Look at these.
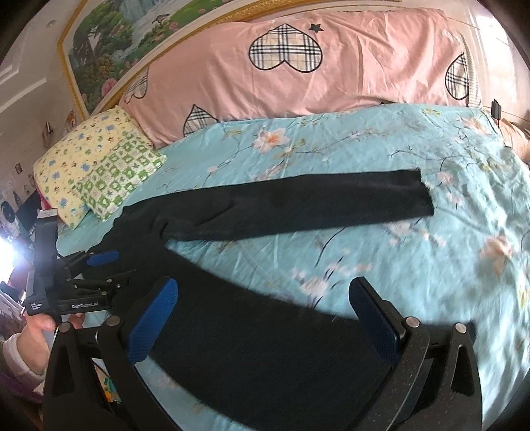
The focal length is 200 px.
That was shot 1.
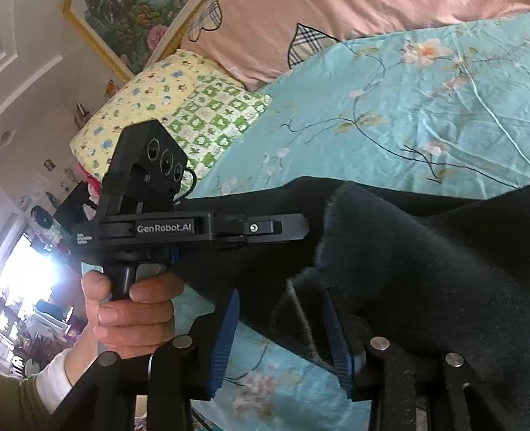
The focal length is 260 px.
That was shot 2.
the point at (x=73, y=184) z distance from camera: 2.483 meters
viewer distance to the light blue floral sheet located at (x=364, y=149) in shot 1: 0.316 meters
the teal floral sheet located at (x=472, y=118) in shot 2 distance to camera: 0.194 meters
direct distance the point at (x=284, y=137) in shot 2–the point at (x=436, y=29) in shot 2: 0.417 meters
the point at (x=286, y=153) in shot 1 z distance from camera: 0.411 meters
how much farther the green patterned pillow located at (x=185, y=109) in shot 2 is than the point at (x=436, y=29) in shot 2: 0.332 meters
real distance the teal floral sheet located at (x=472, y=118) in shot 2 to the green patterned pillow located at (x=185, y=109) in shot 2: 0.686 meters
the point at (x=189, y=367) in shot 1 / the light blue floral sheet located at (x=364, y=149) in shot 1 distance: 0.398 meters
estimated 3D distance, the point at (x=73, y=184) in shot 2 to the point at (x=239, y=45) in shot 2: 2.887 meters
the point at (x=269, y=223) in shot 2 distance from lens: 0.179 meters
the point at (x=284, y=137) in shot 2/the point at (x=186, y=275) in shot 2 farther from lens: the point at (x=284, y=137) in shot 2
